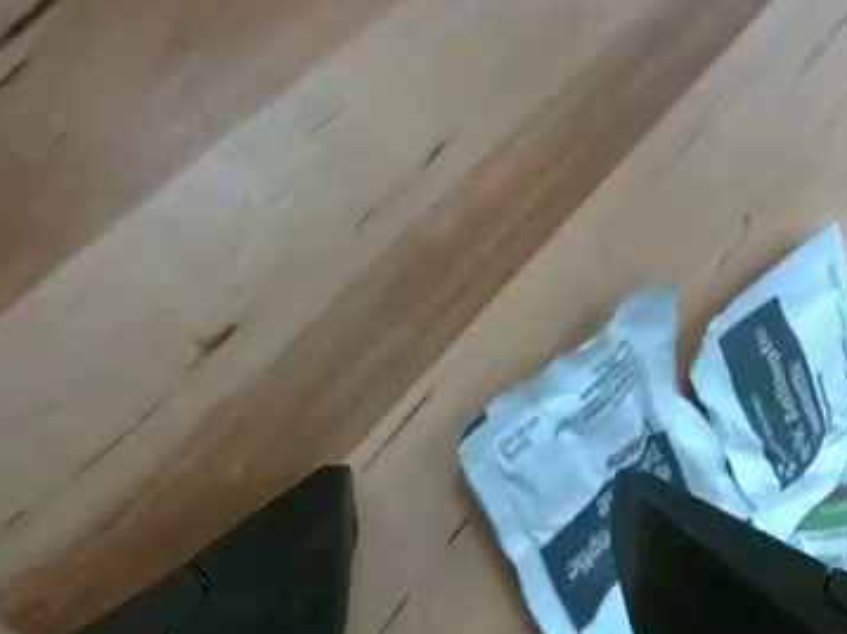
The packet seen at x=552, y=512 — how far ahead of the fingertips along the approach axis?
Roughly 0.8 cm
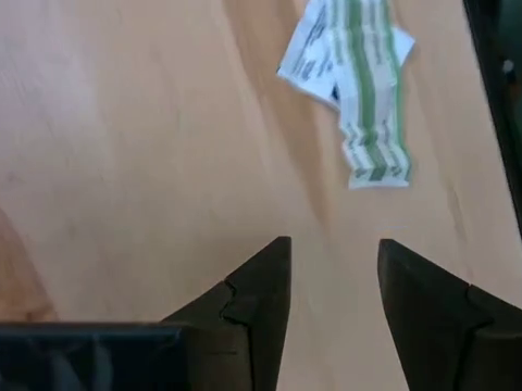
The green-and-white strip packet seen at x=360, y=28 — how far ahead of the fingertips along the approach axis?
Roughly 6.8 cm
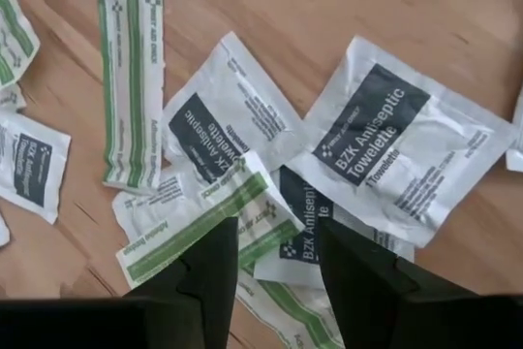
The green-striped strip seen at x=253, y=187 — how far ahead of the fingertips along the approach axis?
Roughly 1.6 cm
